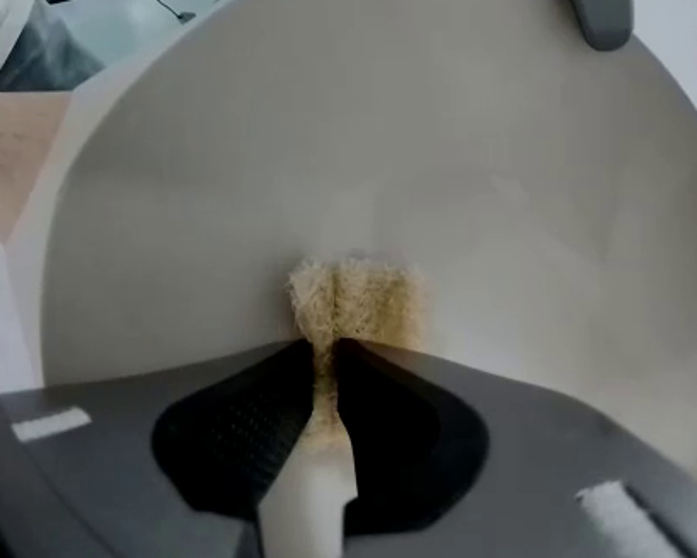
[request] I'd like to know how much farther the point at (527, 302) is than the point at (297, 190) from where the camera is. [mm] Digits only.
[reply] 32
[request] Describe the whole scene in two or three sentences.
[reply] A dark grey gripper with two black fingertips holds a pale-handled object with a tan, bristly head. Behind it is a large, smooth, greyish surface with a rounded edge, and a dark grey rounded piece shows at the top right. A brownish surface and a pale bluish area are partly visible at the left.
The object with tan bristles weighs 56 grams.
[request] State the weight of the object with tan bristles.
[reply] 56 grams
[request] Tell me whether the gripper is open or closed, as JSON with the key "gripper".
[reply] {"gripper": "closed"}
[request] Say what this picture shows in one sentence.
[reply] A gripper with black fingertips holds a brush-like object with tan bristles and a pale handle against a large, smooth, greyish surface.
